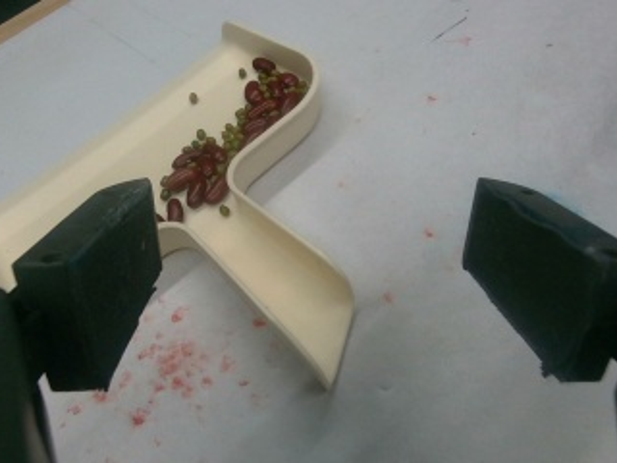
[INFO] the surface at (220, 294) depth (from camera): 15.7 cm
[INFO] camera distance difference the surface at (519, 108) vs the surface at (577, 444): 6.7 cm
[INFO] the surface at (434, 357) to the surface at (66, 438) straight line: 12.6 cm
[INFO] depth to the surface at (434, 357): 13.0 cm
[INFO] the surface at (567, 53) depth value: 19.1 cm
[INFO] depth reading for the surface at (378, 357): 13.3 cm
